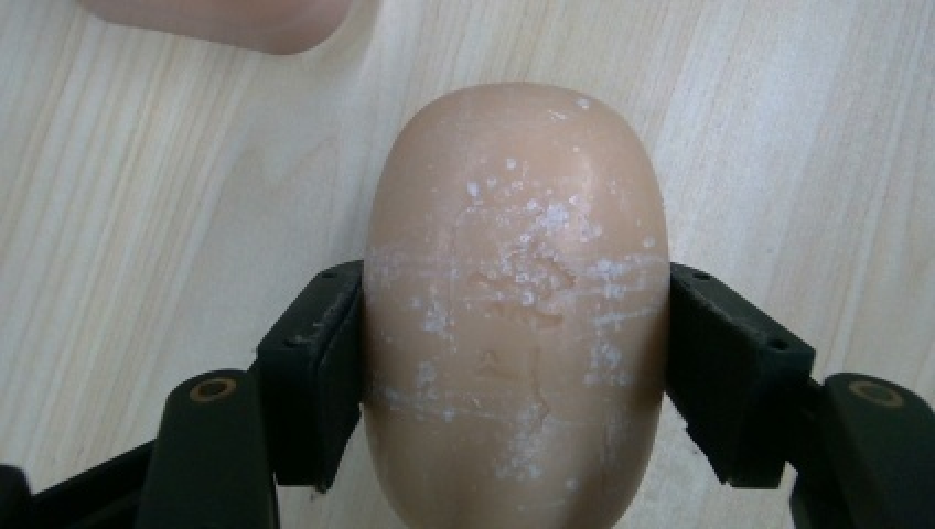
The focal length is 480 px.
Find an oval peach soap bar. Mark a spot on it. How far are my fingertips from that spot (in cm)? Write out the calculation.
Where the fingertips would meet: at (508, 296), depth ≈ 11.4 cm
Oval peach soap bar: at (517, 258), depth ≈ 7.3 cm
Forward = object depth − fingertip depth = 7.3 − 11.4 = -4.1 cm
Right of the fingertips ≈ -0.2 cm
Down from the fingertips ≈ -0.8 cm
Distance = √(forward² + right² + down²) = √((-4.1)² + (-0.2)² + (-0.8)²) = 4.2 cm
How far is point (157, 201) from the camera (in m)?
0.14
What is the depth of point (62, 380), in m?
0.14
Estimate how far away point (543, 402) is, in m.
0.07
